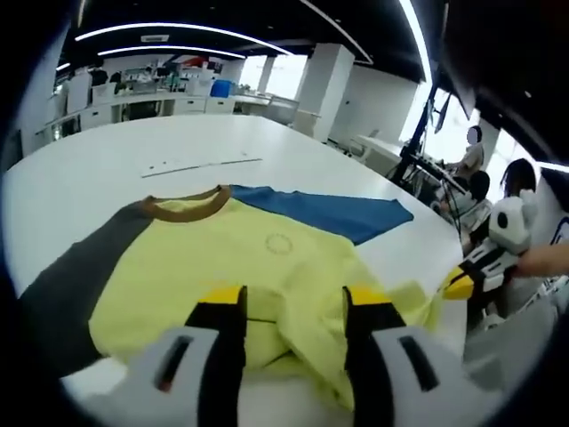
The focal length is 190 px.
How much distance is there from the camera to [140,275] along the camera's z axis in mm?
131

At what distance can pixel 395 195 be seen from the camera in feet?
1.78

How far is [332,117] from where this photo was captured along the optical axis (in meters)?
4.35

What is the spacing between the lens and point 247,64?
572.6 centimetres

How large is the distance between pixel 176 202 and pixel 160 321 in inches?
6.71

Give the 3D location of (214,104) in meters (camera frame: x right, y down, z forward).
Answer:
(-0.965, -1.290, 1.934)

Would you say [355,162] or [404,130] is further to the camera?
[404,130]

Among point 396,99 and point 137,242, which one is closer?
point 137,242

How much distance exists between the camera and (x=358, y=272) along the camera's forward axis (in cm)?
22.5

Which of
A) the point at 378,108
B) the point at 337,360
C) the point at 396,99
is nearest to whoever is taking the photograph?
the point at 337,360

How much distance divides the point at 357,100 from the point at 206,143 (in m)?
5.29

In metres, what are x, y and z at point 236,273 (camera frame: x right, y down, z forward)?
(-0.058, 0.067, 0.179)

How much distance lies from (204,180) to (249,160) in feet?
0.50

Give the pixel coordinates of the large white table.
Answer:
[107,152]

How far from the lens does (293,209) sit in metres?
0.31

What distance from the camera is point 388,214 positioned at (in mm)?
397

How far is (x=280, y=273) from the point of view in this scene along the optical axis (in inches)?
7.69

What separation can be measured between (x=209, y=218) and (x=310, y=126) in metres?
4.07
